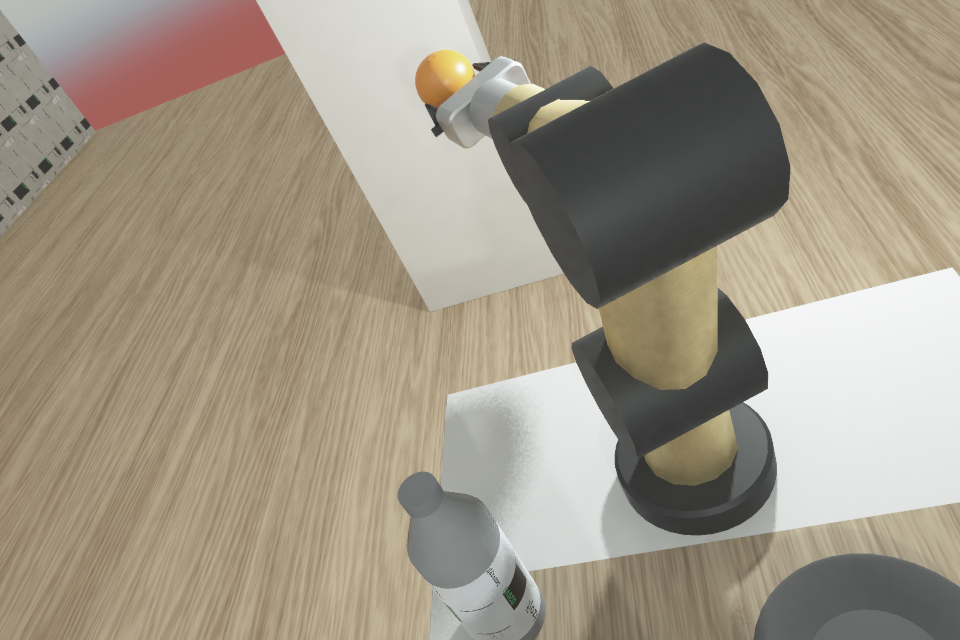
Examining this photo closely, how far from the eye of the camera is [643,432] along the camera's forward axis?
20.81 inches

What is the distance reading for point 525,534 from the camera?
2.217 ft

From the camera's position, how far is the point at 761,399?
2.258ft

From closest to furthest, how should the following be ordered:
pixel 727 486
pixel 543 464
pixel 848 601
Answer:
1. pixel 848 601
2. pixel 727 486
3. pixel 543 464

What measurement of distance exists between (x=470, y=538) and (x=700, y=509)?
0.656 ft

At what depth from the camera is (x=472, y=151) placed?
5.655ft

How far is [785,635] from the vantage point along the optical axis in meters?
0.519

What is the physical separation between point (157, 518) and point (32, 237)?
2.770 metres

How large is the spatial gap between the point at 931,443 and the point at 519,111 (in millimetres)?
465

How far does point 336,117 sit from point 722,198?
1447 millimetres

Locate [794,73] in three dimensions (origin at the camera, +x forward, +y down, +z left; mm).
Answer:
(2273, -775, -989)

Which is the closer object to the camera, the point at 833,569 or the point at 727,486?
the point at 833,569

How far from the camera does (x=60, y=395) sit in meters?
2.504

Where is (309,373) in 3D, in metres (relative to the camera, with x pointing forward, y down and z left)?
(2.059, 0.152, 0.486)

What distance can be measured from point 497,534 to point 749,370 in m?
0.222

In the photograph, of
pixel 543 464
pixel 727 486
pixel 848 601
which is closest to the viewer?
pixel 848 601

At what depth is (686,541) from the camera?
612mm

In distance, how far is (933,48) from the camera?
2.095 m

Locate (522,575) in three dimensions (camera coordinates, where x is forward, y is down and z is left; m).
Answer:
(0.576, 0.204, -0.034)

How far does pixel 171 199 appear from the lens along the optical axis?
3532mm

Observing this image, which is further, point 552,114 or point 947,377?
point 947,377

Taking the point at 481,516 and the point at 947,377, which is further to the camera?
the point at 947,377

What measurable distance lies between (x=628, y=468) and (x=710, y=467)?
0.251ft
